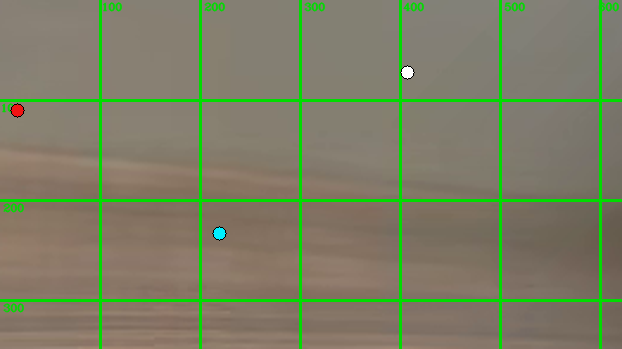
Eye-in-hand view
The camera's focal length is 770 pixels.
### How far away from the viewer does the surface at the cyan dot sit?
Around 54.5 centimeters.

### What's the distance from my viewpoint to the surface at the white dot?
Around 67.3 centimeters.

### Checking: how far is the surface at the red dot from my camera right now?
Around 58.2 centimeters.

